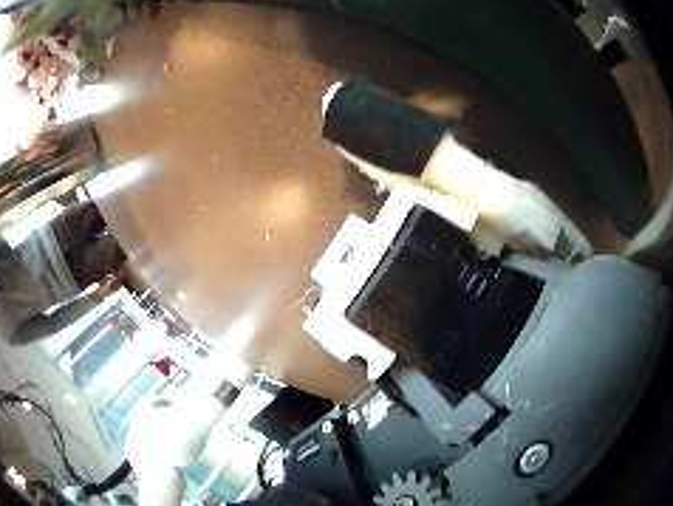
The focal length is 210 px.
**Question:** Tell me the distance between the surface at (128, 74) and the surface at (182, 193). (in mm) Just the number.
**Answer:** 104

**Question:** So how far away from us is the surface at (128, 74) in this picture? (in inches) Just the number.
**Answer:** 2.7

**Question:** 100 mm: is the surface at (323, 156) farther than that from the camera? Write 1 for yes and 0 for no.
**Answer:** 0

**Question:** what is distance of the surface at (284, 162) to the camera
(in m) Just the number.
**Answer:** 0.087

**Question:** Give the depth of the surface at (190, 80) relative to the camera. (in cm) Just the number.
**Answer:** 6.8

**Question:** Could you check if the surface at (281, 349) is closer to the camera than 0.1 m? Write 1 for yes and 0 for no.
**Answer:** 0

